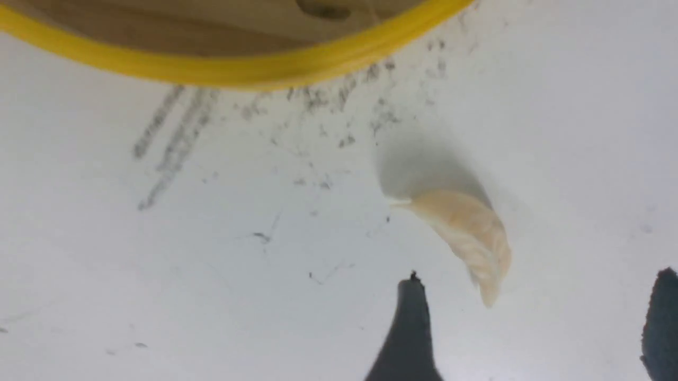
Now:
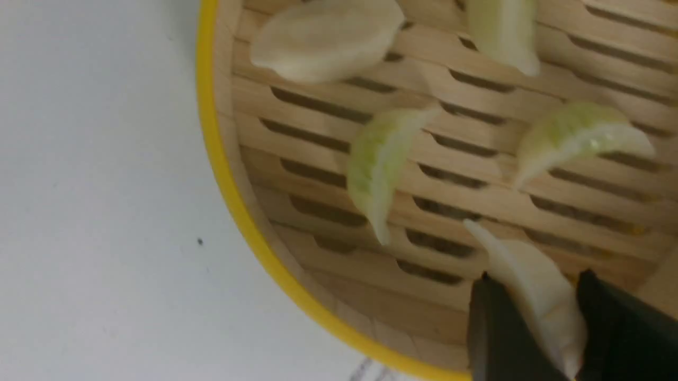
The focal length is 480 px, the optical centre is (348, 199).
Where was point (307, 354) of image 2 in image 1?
[74, 118]
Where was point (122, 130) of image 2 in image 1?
out of view
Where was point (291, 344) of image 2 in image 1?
[50, 106]
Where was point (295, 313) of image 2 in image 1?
[49, 64]
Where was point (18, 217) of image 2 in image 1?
out of view
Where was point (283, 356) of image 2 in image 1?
[43, 123]
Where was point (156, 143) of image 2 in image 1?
out of view
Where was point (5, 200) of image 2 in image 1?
out of view
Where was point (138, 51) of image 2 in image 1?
out of view
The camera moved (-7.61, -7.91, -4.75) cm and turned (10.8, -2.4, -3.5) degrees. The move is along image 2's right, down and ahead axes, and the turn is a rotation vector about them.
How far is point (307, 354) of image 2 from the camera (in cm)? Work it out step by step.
In image 1: (74, 118)
Lens distortion: small
Without the rotation = (74, 118) rotated by (-10.8, 2.4, 3.5) degrees = (107, 195)
Shift in x = 107 - 307 = -200 px
Pixels from centre = 107 - 348 = -241 px
Depth = (focal length · move right - pixels from centre · move ahead) / shift = (480 · (-7.61) - (-241) · (-4.75)) / (-200) = (-3652.8 - 1144.75) / (-200) = -4797.55 / (-200) = 24.0 cm
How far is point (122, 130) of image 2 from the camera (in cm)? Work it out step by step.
In image 1: out of view, so can't triangulate
Estimated depth ≈ 24.2 cm
